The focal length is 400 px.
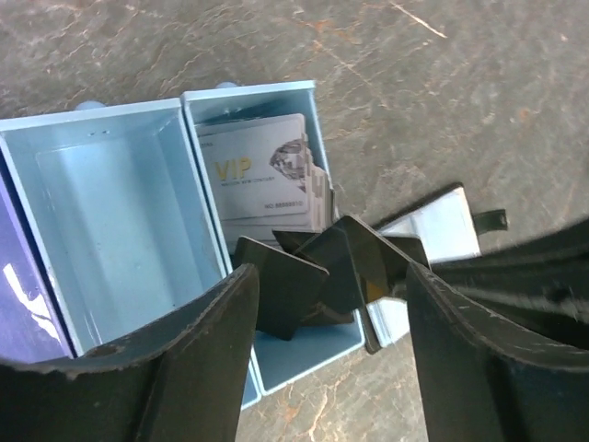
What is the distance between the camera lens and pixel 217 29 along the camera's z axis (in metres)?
0.280

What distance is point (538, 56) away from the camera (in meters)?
0.427

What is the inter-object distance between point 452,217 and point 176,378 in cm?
33.7

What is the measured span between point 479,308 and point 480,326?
1.3 centimetres

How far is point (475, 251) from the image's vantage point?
38.1cm

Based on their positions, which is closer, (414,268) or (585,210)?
(414,268)

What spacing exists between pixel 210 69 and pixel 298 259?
5.83 inches

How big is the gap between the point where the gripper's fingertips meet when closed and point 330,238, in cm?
5.4

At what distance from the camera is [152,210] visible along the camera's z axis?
26.6 cm

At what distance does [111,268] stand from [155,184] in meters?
0.058

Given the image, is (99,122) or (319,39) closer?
(99,122)

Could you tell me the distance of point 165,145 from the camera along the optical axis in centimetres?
25.1

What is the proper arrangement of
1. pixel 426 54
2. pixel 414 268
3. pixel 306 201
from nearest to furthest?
pixel 414 268, pixel 306 201, pixel 426 54

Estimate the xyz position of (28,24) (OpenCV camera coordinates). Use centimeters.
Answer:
(-14.8, -11.0, 23.8)

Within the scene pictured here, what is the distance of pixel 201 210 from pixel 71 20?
142mm

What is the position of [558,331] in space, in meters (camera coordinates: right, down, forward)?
(0.102, 0.043, 0.144)

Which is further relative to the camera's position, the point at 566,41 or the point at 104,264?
the point at 566,41

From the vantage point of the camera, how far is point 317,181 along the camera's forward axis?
0.232 metres

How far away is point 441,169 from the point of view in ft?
1.214

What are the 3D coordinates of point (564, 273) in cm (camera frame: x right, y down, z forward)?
(10.3, 2.0, 14.2)

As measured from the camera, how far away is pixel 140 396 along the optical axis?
6.4 cm

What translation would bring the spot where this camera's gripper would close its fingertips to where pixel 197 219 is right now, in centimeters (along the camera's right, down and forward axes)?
(-6.8, -2.0, 8.2)

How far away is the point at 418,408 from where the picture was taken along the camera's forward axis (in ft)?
1.217

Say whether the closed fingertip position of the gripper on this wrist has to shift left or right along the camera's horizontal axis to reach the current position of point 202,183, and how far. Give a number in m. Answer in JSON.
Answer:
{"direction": "left", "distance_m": 0.060}

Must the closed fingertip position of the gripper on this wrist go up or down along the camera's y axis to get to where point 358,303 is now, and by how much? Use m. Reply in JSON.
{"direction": "down", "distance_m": 0.029}

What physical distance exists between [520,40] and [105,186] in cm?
43.4

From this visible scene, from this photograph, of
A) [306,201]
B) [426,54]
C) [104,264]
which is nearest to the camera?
[306,201]
